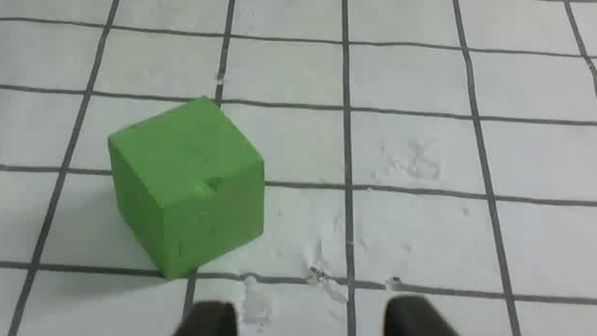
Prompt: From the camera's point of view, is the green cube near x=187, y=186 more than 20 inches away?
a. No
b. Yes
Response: a

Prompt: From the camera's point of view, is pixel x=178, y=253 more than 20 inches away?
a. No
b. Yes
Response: a

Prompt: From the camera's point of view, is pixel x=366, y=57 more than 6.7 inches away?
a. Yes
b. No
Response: a

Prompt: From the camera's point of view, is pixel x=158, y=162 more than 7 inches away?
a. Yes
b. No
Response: a

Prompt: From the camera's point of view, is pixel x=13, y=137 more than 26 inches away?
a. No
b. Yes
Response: a

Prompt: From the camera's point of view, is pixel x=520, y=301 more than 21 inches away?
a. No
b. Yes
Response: a

